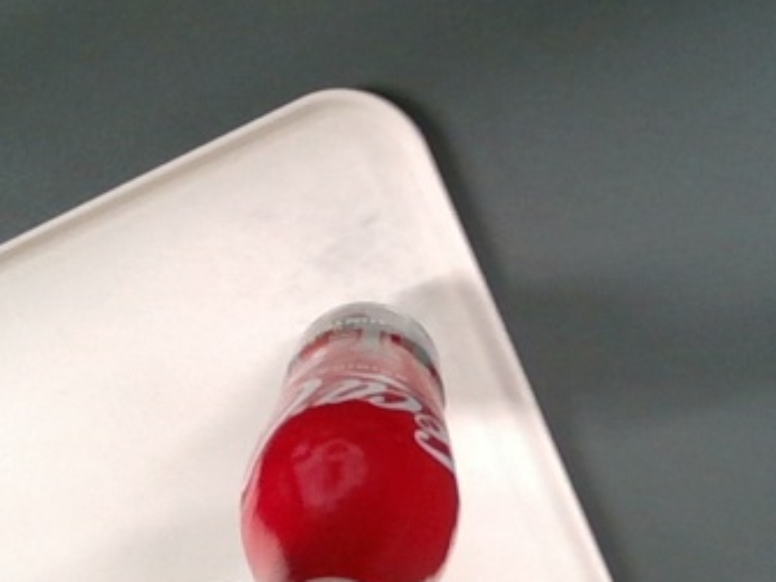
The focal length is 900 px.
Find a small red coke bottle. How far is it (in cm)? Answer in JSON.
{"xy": [353, 488], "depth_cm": 17.7}
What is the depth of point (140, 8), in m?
0.330
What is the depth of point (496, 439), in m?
0.345
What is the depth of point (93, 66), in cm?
33.7
